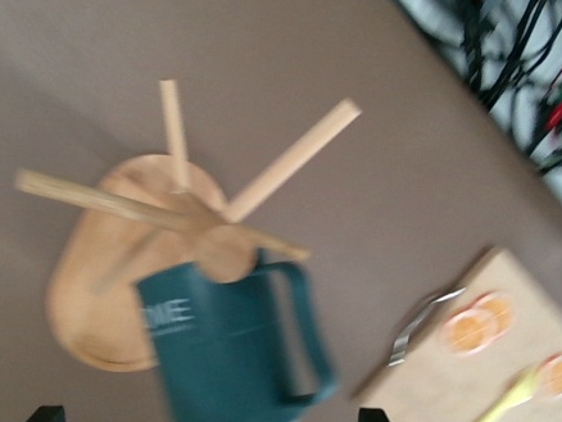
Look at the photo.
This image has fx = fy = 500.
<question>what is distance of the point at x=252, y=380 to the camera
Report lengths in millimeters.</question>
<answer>247 mm</answer>
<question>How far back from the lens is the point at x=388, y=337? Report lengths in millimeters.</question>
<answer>567 mm</answer>
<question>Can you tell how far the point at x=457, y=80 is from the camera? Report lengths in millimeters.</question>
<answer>549 mm</answer>
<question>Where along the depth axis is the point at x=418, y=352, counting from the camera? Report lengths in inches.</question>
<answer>22.1 in</answer>
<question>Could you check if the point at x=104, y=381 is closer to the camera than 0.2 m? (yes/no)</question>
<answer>no</answer>
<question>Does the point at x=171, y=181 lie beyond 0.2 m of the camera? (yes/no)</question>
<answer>yes</answer>
